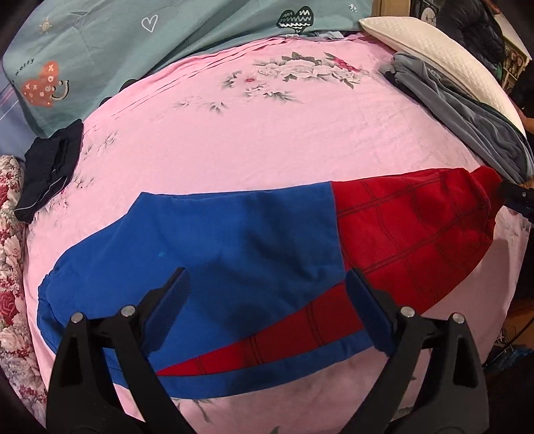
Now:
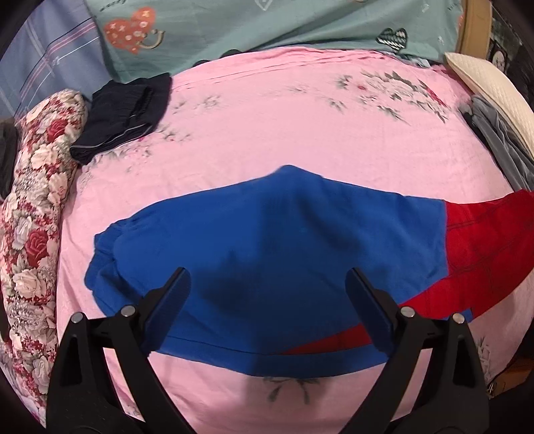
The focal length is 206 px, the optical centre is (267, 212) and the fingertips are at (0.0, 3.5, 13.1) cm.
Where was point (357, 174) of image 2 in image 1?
[228, 177]
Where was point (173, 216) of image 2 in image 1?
[80, 260]
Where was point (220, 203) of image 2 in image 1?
[106, 242]
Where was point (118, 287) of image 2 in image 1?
[55, 328]
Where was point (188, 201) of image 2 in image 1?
[84, 244]
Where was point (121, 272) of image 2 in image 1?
[55, 314]
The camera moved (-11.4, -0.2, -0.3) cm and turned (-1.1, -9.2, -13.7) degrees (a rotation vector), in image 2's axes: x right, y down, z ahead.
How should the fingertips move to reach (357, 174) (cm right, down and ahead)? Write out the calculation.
Match in image 1: (228, 177)
Lens distortion: too large to triangulate
Depth by eye ≈ 24.4 cm
Right of the camera ≈ 11.6 cm
Down from the camera ≈ -4.9 cm
From the fingertips = (right, down, depth) − fingertips = (11.6, -4.9, 24.4) − (0.0, 3.5, 13.1) = (11.6, -8.4, 11.3) cm
Between the fingers? no
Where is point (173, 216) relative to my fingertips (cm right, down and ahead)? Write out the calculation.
Match in image 1: (80, 260)
Lens distortion: too large to triangulate
Depth by eye ≈ 20.8 cm
Right of the camera ≈ -10.2 cm
Down from the camera ≈ 0.5 cm
From the fingertips = (right, down, depth) − fingertips = (-10.2, 0.5, 20.8) − (0.0, 3.5, 13.1) = (-10.2, -3.0, 7.7) cm
Between the fingers? no
